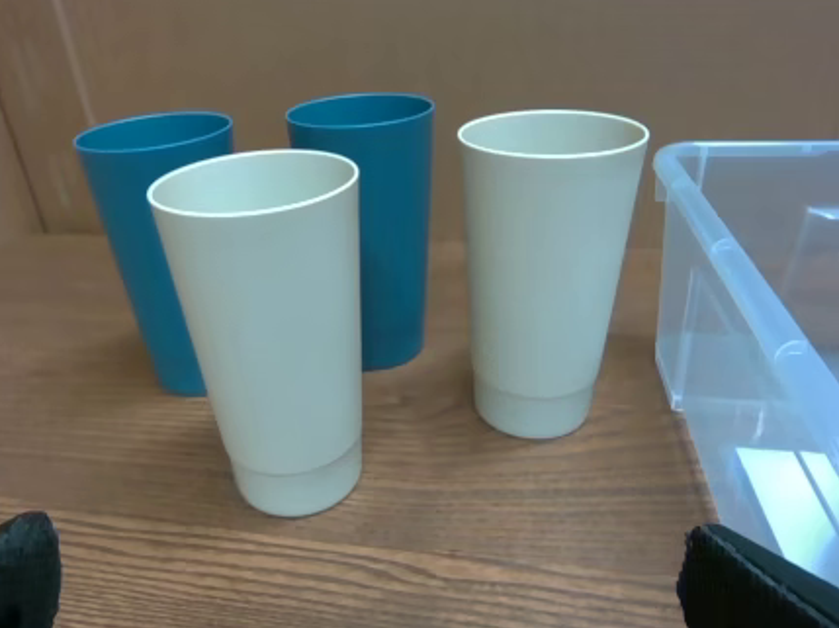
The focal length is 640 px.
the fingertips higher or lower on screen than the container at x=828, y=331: lower
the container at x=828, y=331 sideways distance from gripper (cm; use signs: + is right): +29.1
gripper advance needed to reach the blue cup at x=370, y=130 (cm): 28.6
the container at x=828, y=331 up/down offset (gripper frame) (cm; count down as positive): +11.2
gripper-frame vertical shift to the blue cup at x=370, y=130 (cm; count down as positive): -1.3
